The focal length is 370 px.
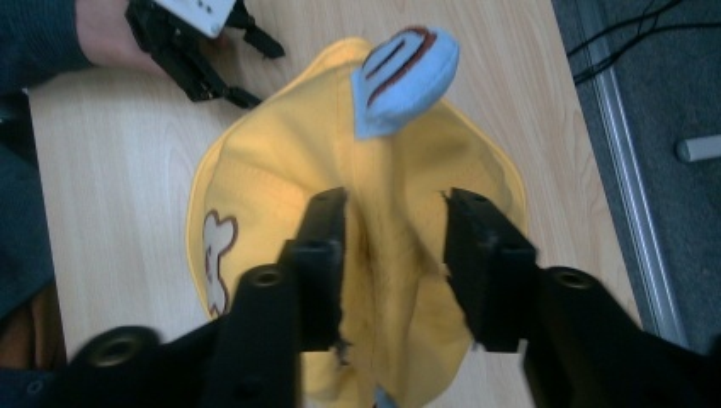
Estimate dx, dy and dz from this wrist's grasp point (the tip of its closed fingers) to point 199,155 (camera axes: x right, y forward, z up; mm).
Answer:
(-173, 266, 59)

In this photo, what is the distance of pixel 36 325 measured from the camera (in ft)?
1.20

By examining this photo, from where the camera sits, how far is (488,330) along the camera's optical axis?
0.08 m

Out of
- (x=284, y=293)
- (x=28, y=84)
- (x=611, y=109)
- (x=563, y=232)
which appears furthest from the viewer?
(x=611, y=109)

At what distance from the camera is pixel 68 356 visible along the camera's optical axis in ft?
1.12

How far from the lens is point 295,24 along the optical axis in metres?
0.42

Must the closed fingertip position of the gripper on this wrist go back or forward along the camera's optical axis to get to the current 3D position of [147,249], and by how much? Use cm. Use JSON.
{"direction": "forward", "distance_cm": 25.0}

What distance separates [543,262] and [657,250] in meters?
1.00

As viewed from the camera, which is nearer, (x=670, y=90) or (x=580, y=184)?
(x=580, y=184)

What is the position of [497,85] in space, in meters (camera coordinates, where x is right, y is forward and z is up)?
(0.166, 0.440, 0.143)

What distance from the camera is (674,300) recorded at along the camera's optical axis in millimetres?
1140

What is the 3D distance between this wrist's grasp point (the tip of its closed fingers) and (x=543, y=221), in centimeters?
37.8

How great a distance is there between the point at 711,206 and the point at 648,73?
0.48 metres

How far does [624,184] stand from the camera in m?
1.15

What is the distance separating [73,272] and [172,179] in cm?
12.7

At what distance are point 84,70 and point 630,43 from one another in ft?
4.97

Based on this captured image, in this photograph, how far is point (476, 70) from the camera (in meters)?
0.44

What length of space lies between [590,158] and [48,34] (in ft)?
1.85

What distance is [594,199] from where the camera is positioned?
1.450ft

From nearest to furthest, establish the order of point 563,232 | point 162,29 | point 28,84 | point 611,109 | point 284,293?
1. point 284,293
2. point 162,29
3. point 28,84
4. point 563,232
5. point 611,109

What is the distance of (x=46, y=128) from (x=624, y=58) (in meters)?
1.53

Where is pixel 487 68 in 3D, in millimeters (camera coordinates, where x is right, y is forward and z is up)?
(154, 441, 163)

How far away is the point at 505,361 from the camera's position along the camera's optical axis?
0.40 m

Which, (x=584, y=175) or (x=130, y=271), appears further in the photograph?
(x=584, y=175)

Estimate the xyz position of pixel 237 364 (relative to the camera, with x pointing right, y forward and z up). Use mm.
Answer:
(-18, 54, -23)

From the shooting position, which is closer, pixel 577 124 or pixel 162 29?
pixel 162 29

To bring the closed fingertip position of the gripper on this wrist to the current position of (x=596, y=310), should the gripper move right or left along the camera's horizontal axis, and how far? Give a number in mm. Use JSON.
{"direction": "right", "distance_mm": 33}
